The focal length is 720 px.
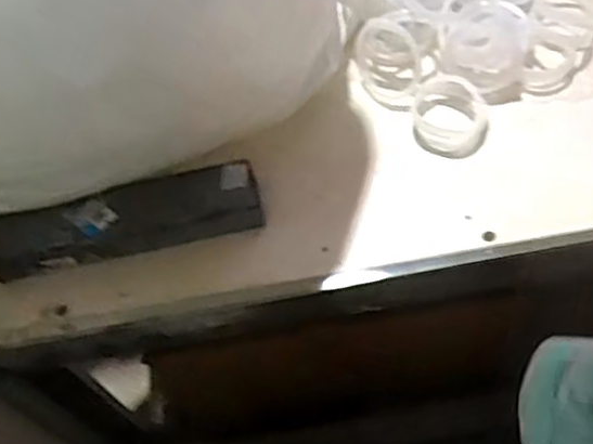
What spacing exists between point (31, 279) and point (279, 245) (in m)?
0.18

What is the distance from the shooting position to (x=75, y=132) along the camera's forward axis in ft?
1.56

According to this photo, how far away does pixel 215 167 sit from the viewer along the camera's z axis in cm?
56.4

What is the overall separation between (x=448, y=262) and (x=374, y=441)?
469mm

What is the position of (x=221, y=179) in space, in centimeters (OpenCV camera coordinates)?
(-5.3, -3.0, 56.7)

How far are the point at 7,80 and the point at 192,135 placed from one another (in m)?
0.14

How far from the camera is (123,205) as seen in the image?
1.817 ft

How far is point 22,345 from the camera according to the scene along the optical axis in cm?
54.6

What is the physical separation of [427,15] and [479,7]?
55 millimetres

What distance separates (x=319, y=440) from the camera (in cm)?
92.0

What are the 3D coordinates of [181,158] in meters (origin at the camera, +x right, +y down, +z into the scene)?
(-0.079, -0.043, 0.544)

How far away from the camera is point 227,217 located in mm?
545

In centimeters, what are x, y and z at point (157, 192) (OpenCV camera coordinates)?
(-9.8, -1.9, 55.3)

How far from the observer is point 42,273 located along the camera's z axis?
1.837 ft

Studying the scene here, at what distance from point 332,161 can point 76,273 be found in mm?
212

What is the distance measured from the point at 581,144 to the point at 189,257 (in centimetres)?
34.4

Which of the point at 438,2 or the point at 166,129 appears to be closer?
the point at 166,129

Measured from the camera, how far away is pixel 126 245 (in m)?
0.56

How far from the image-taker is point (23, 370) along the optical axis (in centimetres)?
58.4
